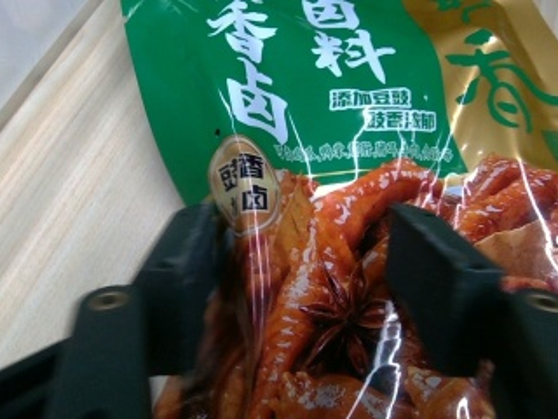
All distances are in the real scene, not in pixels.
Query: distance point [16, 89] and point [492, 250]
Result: 15.9 cm.
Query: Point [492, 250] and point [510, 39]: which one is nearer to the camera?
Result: Point [492, 250].
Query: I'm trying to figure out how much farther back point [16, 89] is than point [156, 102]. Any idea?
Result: 2.3 cm.
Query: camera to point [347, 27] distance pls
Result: 12.9 cm.
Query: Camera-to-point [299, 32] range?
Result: 11.7 cm.
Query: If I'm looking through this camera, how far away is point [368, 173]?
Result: 10.9 cm.
